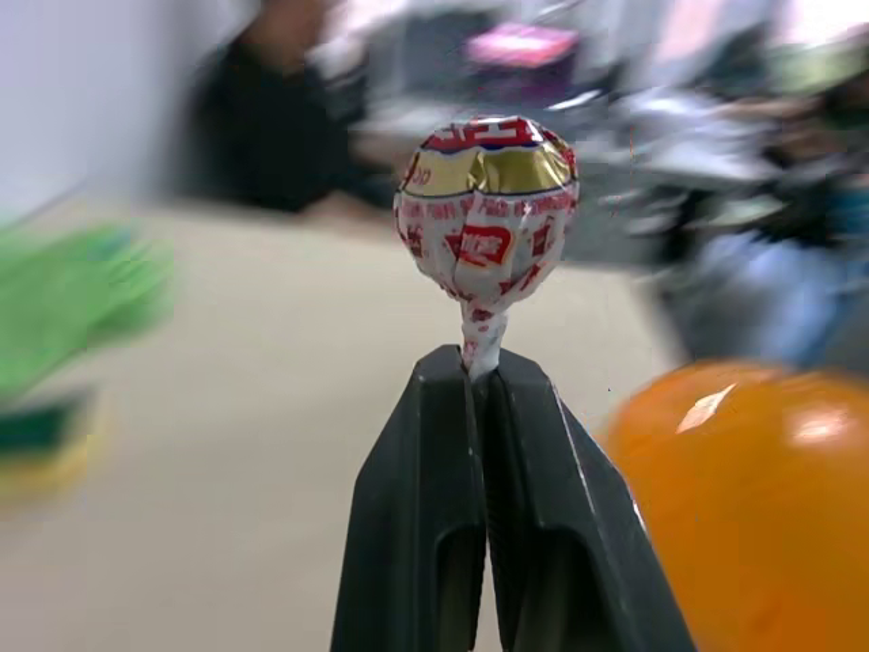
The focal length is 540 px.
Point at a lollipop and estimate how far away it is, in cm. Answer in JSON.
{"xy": [486, 196], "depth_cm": 8.0}
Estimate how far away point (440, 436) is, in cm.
7.0
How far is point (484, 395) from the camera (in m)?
0.087
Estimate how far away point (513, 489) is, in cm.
6.5
